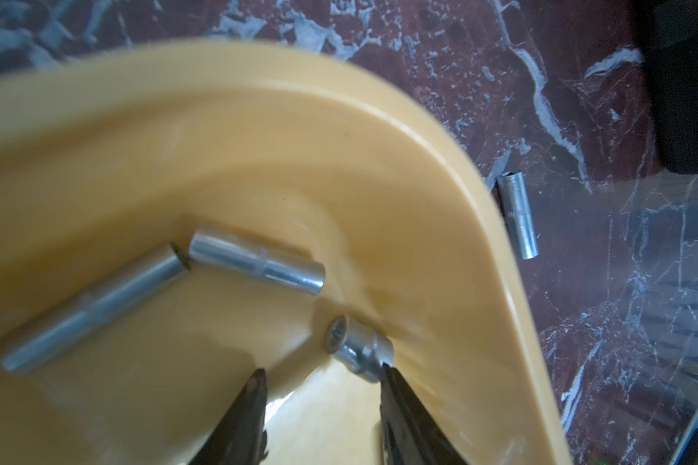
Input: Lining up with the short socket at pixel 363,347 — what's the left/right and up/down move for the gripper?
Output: 1.4cm to the right and 0.7cm up, roughly.
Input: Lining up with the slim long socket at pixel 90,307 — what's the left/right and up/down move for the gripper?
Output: 6.4cm to the left and 3.9cm up, roughly.
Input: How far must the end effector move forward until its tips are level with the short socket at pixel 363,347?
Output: Approx. 0.7cm.
